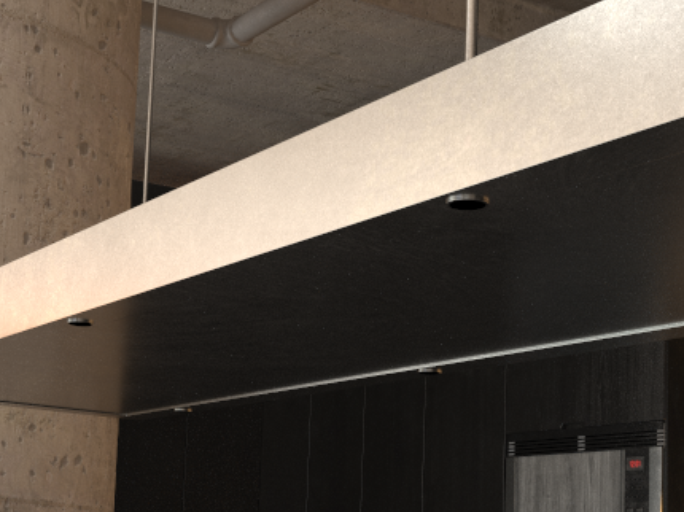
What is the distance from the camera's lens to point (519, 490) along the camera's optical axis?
460 centimetres

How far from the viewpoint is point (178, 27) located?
158 inches

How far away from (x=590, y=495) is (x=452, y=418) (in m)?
0.71

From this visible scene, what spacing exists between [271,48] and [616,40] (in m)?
3.92

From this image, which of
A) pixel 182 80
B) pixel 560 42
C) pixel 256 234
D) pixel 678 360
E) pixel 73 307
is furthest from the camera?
pixel 182 80

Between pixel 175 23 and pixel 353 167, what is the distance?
9.84ft

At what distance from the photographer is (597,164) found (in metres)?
0.92

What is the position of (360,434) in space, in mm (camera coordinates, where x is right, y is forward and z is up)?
(70, 5355, -679)

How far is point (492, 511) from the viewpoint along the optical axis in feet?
15.4

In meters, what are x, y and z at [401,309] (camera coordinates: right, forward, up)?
(0.06, 1.42, -0.05)

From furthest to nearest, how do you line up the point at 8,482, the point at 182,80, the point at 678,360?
1. the point at 182,80
2. the point at 678,360
3. the point at 8,482

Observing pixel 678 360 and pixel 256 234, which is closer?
pixel 256 234

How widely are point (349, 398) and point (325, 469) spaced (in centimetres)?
31

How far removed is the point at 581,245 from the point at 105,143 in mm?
1966

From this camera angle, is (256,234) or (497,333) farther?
(497,333)

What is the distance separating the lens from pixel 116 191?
3021 millimetres

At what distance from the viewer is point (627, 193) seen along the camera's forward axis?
0.99 meters

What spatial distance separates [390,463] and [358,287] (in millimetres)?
3926

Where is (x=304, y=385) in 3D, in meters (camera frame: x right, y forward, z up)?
(-0.05, 1.99, -0.18)

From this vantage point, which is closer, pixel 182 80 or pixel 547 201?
pixel 547 201

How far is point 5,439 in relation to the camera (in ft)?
8.61

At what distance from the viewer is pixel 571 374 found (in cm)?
449

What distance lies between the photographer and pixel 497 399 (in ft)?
15.6
